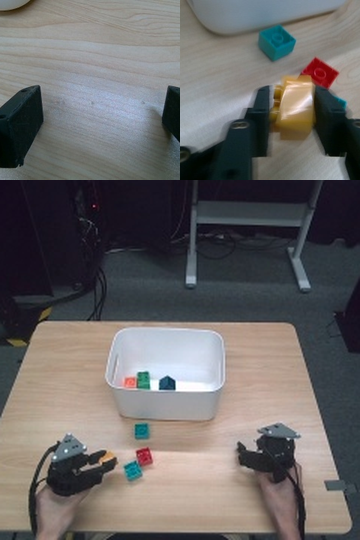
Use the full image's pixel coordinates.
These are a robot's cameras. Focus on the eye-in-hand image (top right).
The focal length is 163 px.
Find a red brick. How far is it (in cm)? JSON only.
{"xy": [319, 72], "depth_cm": 17.3}
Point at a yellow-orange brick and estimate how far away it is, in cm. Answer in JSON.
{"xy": [295, 107], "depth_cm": 9.1}
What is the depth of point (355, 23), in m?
0.280
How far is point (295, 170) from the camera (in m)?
0.135
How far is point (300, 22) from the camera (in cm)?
24.9
